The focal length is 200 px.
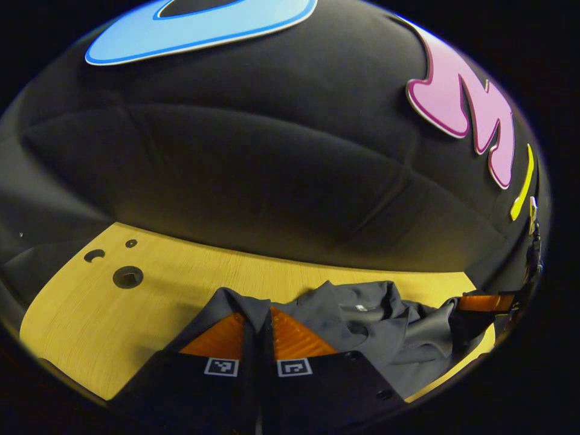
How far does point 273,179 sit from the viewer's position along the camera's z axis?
0.21 metres

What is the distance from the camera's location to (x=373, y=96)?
139 mm

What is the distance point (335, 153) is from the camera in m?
0.19

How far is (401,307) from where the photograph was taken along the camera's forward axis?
0.937 feet

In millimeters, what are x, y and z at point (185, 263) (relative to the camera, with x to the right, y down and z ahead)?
(-168, 86, 272)

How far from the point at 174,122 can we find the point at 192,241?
0.751ft

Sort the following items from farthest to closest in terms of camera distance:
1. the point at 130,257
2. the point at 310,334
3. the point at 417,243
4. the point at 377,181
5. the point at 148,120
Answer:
the point at 417,243 > the point at 130,257 > the point at 377,181 > the point at 148,120 > the point at 310,334

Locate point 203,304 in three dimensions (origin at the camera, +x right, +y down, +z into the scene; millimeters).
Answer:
(-115, 138, 224)

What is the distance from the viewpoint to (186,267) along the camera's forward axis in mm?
267

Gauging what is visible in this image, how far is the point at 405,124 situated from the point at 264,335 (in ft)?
0.81

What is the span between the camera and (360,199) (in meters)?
0.23

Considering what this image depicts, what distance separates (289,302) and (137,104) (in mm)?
358

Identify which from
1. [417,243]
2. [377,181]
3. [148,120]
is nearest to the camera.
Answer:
[148,120]

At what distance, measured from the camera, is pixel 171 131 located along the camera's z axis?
15.4 cm

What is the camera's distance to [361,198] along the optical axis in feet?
0.74

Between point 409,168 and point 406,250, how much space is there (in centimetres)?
19.6

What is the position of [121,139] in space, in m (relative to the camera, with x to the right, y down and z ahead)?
(-0.194, -0.111, 0.146)

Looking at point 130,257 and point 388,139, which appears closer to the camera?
point 388,139

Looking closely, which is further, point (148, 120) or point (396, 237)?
point (396, 237)

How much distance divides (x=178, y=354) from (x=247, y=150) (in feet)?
0.64

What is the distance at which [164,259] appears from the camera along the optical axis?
265 millimetres

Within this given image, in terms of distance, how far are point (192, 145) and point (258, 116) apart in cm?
7.8

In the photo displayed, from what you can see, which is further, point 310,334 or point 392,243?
point 392,243
